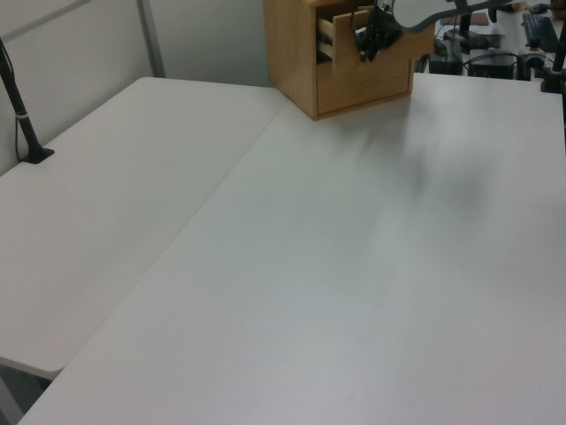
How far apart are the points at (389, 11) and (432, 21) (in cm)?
17.2
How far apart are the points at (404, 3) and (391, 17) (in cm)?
17.3
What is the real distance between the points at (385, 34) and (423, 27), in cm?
23.0
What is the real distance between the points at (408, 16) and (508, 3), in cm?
18.8
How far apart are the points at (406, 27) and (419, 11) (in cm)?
5.1
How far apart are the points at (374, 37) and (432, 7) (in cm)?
27.2
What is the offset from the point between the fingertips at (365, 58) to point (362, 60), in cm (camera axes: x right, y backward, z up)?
-1.1, 1.1, -0.8
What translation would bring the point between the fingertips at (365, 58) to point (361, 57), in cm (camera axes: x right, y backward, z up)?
-1.5, 2.3, -0.2
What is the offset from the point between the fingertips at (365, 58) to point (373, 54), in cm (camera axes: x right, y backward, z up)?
1.7, 2.3, 0.5
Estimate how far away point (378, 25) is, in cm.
126.8
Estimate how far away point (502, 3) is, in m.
0.978
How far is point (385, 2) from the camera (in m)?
1.208
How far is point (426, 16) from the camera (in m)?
1.066
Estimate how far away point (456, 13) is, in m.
1.031
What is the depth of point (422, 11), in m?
1.063
